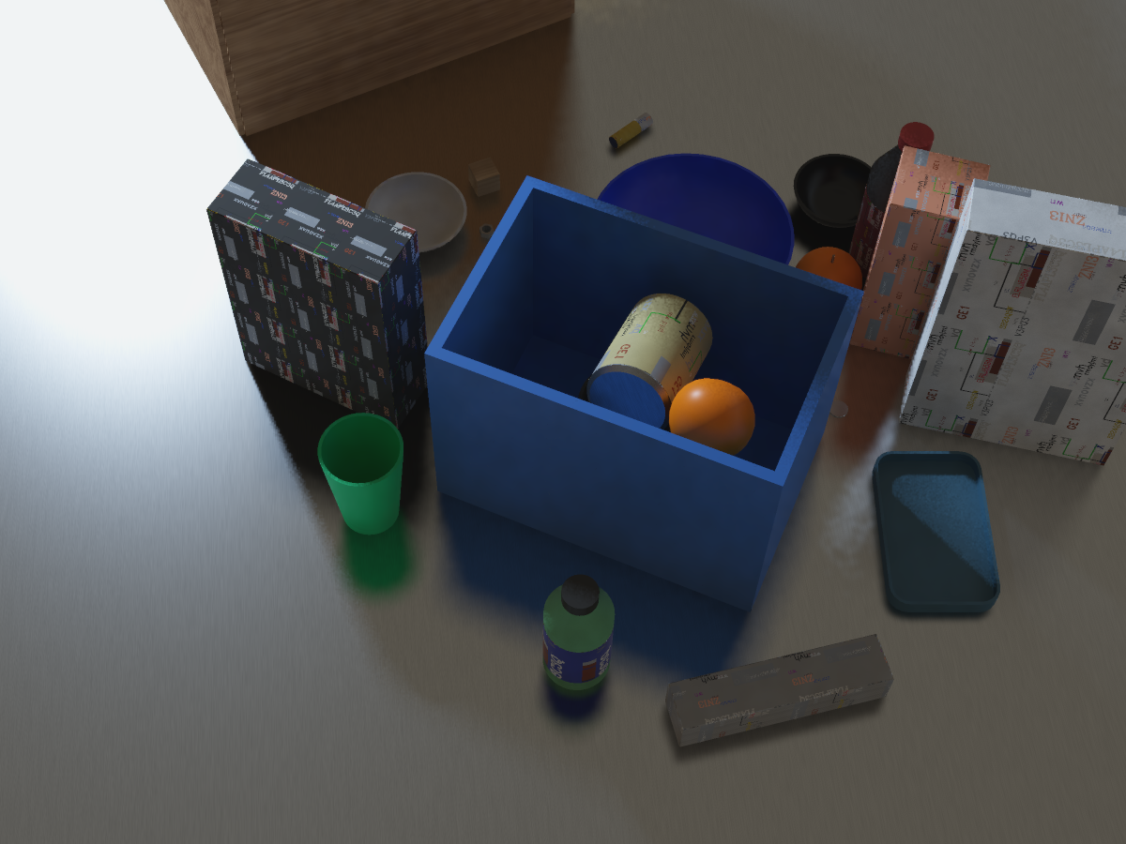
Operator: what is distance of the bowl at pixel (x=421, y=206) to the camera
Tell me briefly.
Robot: The depth at the bowl at pixel (x=421, y=206) is 1.67 m.
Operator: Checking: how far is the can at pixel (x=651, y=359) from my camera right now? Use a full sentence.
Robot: The can at pixel (x=651, y=359) lies at roughly 1.34 m from the camera.
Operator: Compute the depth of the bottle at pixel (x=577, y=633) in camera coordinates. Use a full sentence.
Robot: Looking through the camera, the bottle at pixel (x=577, y=633) is about 1.32 m away.
